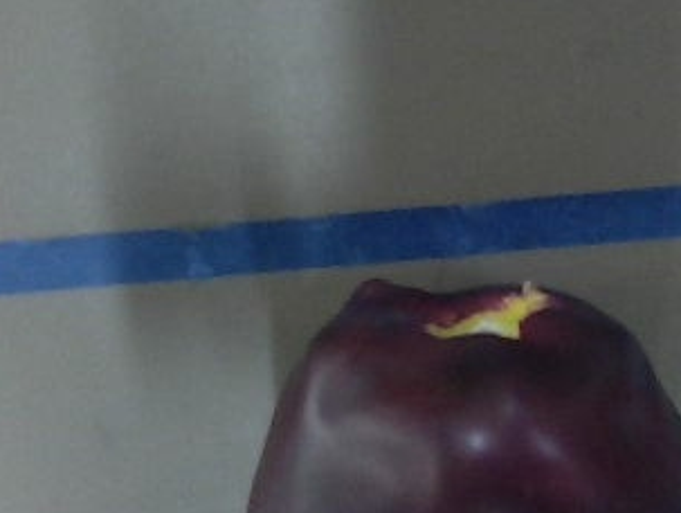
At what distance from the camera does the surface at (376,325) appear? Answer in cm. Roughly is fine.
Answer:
About 17 centimeters.
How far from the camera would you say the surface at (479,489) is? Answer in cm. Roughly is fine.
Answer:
15 centimeters from the camera.
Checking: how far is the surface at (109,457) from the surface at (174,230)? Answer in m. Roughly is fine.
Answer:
I'd say 0.05 meters.
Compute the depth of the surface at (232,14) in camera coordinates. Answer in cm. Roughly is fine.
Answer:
The surface at (232,14) sits about 17 centimeters away.
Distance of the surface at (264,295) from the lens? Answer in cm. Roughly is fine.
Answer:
Maybe 19 centimeters.
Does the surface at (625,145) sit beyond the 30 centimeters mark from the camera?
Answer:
no
